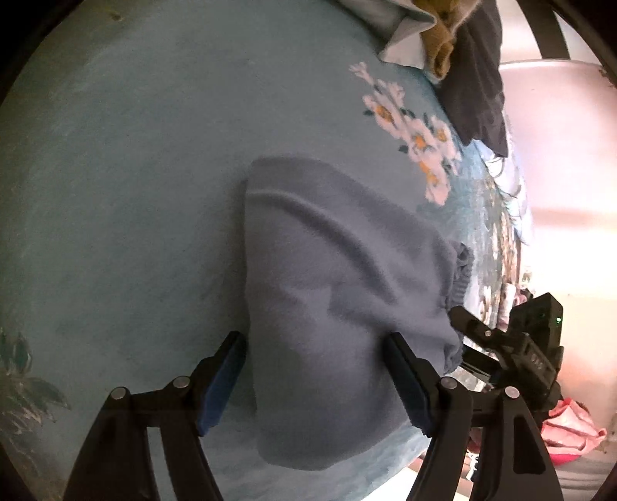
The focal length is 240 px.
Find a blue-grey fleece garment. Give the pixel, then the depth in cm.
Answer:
(339, 270), 10.6 cm

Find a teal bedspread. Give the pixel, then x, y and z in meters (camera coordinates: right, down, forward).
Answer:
(116, 193), at (-0.090, -0.036, 0.077)

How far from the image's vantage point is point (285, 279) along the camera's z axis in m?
0.09

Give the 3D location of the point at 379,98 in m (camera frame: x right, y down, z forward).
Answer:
(0.064, -0.167, 0.178)

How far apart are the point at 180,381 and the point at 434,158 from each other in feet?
1.04

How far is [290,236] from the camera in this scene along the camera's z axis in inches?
3.78

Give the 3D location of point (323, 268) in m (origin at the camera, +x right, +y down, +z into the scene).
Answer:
(0.005, -0.001, 0.101)

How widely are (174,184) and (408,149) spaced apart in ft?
0.71

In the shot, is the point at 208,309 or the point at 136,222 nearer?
the point at 136,222

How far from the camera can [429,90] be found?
23.7 centimetres

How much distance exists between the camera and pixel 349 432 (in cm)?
9.3

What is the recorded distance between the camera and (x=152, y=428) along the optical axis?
8.8 cm

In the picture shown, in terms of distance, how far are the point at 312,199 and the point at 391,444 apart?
12.06 inches

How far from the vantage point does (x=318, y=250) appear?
100 mm

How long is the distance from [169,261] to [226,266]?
0.097 ft

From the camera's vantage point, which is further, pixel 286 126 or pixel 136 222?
pixel 286 126

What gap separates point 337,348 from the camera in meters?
0.10

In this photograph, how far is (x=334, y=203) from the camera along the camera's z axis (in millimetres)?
106

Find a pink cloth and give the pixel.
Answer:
[571, 428]
